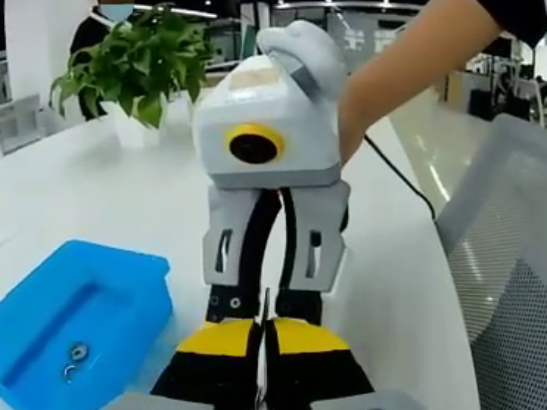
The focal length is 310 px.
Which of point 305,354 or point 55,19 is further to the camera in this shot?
point 55,19

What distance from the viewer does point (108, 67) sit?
0.553m

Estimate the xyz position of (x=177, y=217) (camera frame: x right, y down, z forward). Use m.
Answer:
(-0.128, 0.018, 0.403)

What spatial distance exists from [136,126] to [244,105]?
640mm

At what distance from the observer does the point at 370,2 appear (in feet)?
15.286

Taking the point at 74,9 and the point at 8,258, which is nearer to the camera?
the point at 8,258

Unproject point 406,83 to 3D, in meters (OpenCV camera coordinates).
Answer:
(0.109, -0.097, 0.223)

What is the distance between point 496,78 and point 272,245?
5803 millimetres

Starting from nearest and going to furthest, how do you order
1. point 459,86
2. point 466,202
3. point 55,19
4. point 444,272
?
point 444,272, point 466,202, point 55,19, point 459,86

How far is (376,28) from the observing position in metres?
4.848

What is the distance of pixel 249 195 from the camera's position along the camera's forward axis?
0.186m

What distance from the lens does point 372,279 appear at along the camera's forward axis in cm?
28.5

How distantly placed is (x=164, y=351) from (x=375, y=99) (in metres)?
0.256

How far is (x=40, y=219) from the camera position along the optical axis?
39.5 cm

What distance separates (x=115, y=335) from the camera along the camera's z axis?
17.2cm

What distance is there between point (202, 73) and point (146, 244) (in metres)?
0.485

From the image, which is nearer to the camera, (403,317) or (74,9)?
(403,317)

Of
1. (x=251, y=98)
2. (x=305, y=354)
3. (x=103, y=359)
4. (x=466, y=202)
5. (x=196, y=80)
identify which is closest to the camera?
(x=305, y=354)

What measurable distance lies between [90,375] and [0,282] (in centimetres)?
24.5

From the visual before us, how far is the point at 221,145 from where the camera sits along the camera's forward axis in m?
0.146

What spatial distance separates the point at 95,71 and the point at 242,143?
613 mm

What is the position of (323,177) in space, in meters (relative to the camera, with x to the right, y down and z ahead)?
(0.027, -0.014, 0.164)

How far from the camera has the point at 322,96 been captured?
14.9 cm
